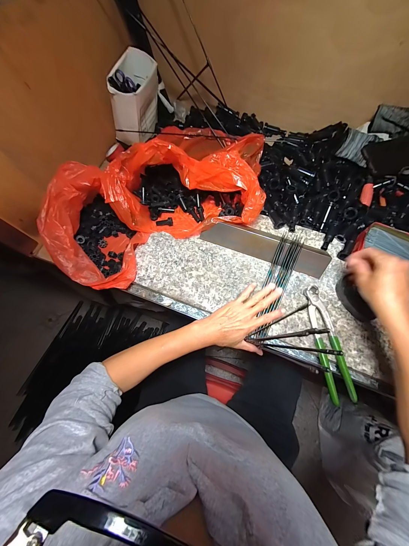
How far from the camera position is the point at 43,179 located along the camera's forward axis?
46.4 cm

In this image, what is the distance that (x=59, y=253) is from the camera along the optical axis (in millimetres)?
407

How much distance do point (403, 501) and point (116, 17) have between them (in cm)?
96.8

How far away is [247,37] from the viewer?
0.492 meters

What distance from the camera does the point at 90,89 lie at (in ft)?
1.646

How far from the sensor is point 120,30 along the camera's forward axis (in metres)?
0.505

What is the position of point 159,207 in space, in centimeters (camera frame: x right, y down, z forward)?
(-10.4, -15.2, 48.6)

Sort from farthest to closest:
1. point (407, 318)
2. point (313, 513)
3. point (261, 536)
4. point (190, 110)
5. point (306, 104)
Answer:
point (190, 110) → point (306, 104) → point (407, 318) → point (313, 513) → point (261, 536)

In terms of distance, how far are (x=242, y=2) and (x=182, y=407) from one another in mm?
817

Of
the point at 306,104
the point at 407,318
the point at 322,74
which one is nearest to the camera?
the point at 407,318

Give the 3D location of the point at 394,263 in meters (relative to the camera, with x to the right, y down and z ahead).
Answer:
(0.279, -0.015, 0.308)

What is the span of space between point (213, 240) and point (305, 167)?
306 mm

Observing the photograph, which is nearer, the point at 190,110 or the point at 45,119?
the point at 45,119

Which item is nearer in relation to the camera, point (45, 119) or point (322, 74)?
point (45, 119)

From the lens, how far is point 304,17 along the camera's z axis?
44.3 cm

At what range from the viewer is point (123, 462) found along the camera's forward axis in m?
0.214

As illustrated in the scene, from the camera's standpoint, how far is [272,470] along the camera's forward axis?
0.235 m

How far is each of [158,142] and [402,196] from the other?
1.763 ft

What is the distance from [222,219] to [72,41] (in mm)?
468

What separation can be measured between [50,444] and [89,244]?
14.58 inches

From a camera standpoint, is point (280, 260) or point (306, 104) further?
point (306, 104)

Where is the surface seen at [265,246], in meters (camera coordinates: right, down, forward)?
(0.128, -0.056, 0.444)

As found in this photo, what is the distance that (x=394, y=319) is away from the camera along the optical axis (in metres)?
0.288
